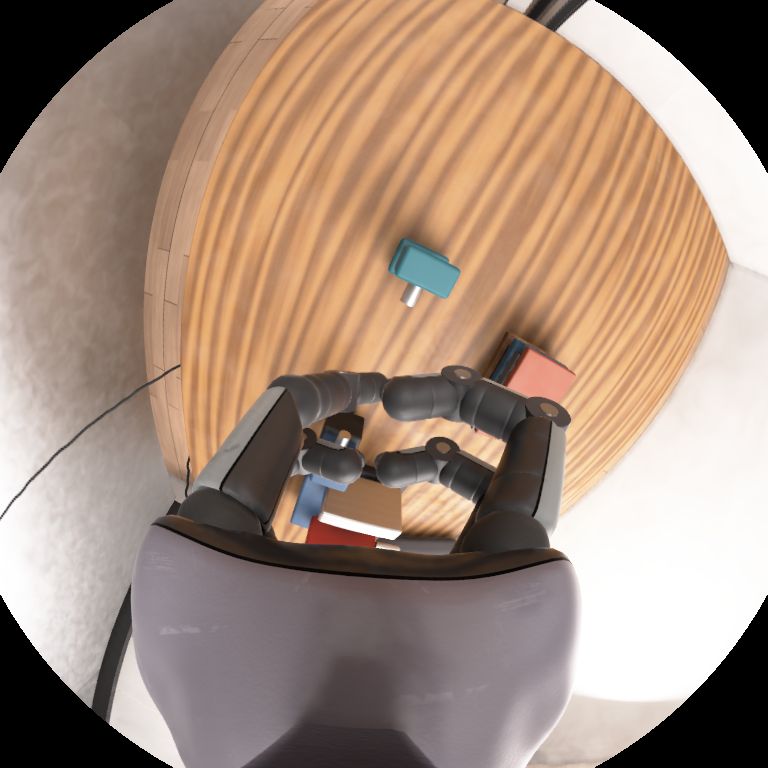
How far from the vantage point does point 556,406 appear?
7.7 cm

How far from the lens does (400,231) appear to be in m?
0.28

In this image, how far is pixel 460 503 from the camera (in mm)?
543

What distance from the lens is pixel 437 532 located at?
61.5 cm

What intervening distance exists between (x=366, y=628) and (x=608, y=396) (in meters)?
0.58

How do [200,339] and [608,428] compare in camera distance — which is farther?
[608,428]

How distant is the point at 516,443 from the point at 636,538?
7.940 feet

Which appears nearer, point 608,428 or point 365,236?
point 365,236

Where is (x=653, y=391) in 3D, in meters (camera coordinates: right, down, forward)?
(0.616, 0.017, 0.377)

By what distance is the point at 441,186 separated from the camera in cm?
25.0

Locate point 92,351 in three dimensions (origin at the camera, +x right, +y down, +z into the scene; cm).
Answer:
(-91.2, -10.2, 45.4)

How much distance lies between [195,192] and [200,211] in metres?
1.02

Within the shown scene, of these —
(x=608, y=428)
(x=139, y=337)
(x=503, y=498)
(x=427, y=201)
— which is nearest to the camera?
(x=503, y=498)

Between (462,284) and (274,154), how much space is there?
11.99 inches

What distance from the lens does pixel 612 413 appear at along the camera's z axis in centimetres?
40.9

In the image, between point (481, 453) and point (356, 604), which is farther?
point (481, 453)

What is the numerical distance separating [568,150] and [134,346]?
1.29 metres

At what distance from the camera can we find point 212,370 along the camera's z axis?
1.275 ft

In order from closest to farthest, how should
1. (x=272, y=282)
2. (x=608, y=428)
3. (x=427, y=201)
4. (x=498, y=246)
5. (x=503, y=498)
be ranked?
(x=503, y=498), (x=427, y=201), (x=498, y=246), (x=272, y=282), (x=608, y=428)

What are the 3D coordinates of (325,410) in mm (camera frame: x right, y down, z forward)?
(-20, 9, 90)

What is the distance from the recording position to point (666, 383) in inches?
14.35

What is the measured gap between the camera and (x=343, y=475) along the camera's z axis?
4.01 inches

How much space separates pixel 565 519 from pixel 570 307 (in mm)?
2526
